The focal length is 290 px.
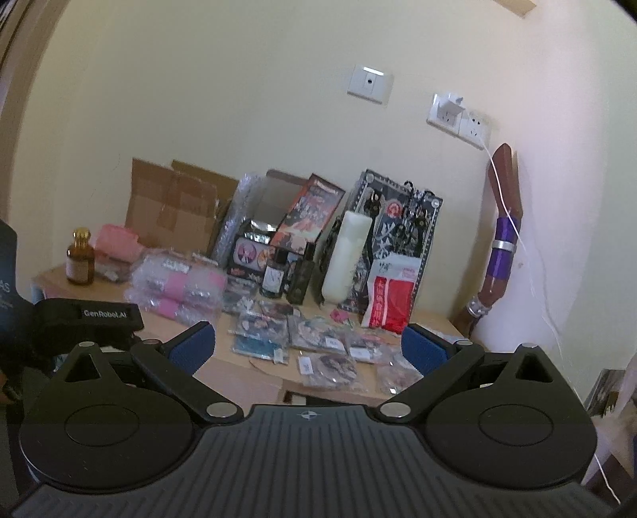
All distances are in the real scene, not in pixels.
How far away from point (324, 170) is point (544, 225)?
525mm

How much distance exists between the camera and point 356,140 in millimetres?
680

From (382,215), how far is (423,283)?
25.2 cm

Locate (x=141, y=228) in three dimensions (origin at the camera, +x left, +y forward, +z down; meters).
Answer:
(0.361, 0.576, -0.059)

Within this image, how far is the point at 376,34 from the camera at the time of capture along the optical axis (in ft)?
2.009

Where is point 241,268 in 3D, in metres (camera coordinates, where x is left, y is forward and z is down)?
(0.135, 0.597, 0.028)

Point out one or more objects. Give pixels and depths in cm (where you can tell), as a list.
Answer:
- white cylinder [346,255]: 56.8 cm
- gold cap [81,234]
- cardboard box [179,207]: 58.8 cm
- red-and-white pouch [392,297]: 56.8 cm

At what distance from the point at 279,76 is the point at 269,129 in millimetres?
146

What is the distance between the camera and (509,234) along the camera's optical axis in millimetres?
579

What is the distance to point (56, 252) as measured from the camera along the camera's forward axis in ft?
2.287

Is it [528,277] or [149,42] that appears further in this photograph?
[149,42]

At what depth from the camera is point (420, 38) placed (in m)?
0.606

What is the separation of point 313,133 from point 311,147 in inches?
1.37

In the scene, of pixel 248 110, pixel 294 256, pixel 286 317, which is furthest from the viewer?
pixel 248 110

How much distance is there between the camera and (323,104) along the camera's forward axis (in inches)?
26.20

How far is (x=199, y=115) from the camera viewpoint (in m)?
0.683

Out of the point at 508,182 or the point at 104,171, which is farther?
the point at 104,171

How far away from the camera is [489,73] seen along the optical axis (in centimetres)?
61.1
